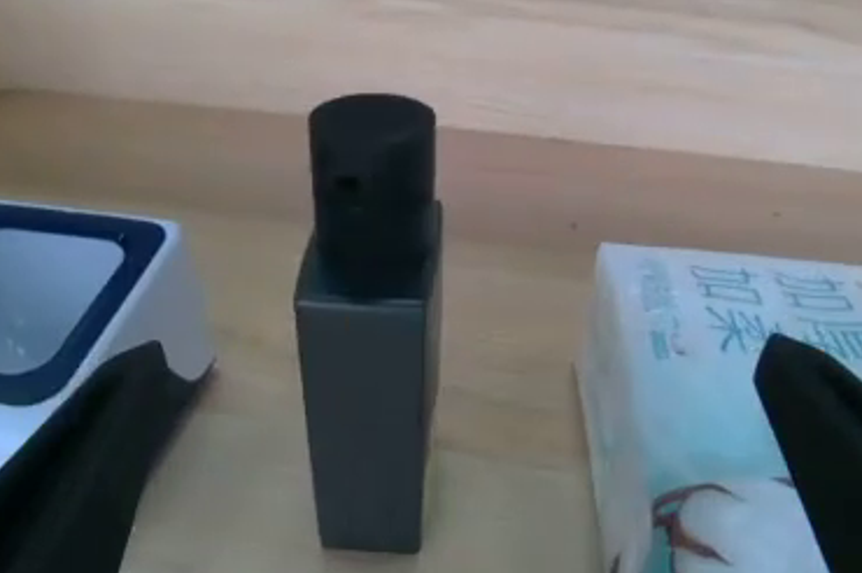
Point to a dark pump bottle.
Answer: (369, 376)
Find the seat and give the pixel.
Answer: No seat in view, so I can't say.
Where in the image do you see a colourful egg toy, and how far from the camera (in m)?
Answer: There isn't a colourful egg toy in this view.
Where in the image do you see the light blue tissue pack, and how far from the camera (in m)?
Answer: (695, 443), 0.202 metres
